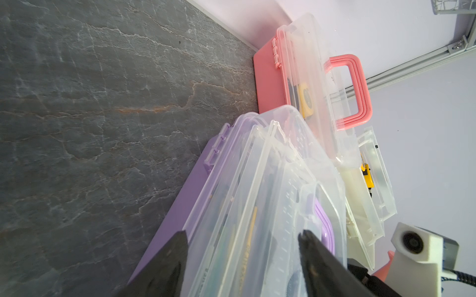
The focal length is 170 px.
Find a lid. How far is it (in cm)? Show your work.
Location: (314, 90)
Opposite edges: (293, 22), (336, 165)
Size in the image = sqrt((336 - 293)^2 + (165 - 22)^2) = 149 px
Physical size: about 24.1 cm
Depth = focal length * physical size / size in the image = 170 * 24.1 / 149 = 27.5 cm
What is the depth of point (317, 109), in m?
0.262
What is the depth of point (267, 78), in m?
0.310
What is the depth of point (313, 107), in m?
0.264
